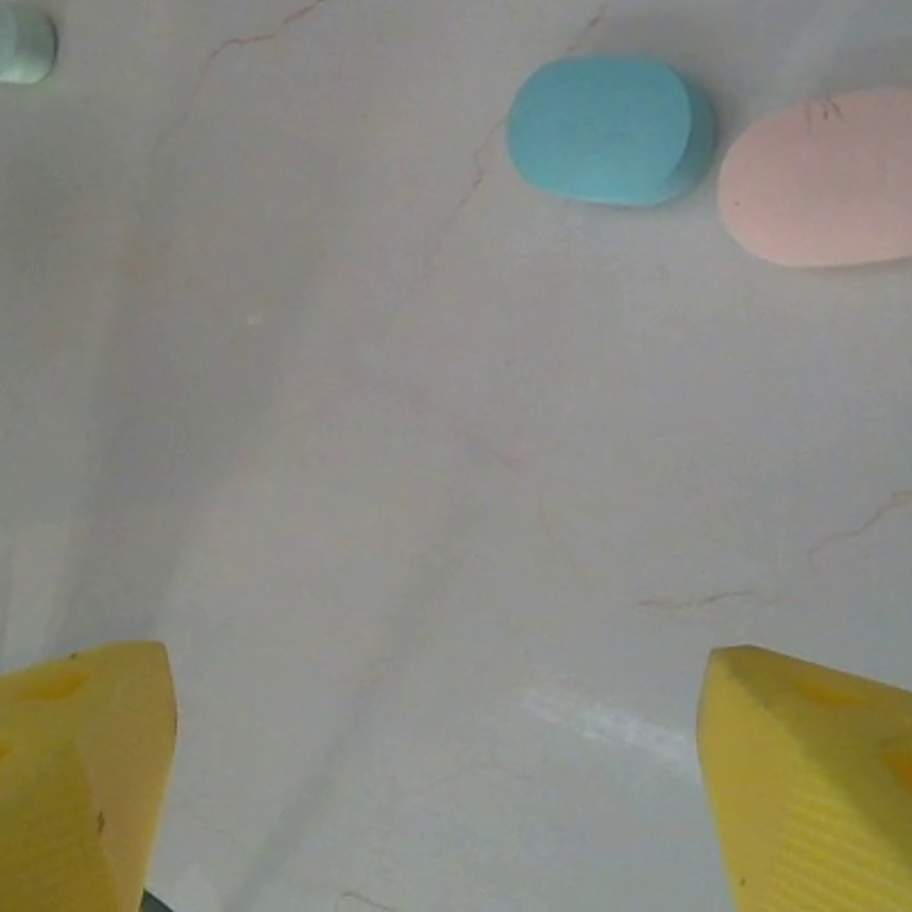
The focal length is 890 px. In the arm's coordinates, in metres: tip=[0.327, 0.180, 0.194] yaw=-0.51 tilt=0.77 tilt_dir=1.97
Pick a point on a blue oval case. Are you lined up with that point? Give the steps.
Blue oval case: pixel (606, 130)
Where the gripper would land if lowered vertically: (843, 485)
Gap right in the image: about -0.057 m
Gap up in the image: about 0.096 m
Image right, in the arm's axes = (cos(yaw), sin(yaw)) = (cos(-0.51), sin(-0.51)) = (0.873, -0.488)
Image up, in the arm's axes = (-sin(yaw), cos(yaw)) = (0.488, 0.873)
Move = gap right * image right + gap up * image up = -0.057 * (0.873, -0.488) + 0.096 * (0.488, 0.873) = (-0.003, 0.112) m
Goal = tip + move = (0.327, 0.180) + (-0.003, 0.112) = (0.324, 0.292) m
Length of the move = sqrt((-0.003)^2 + 0.112^2) = 0.112 m
Lined up (within 0.02 m)? 0.112 >= 0.02, so no
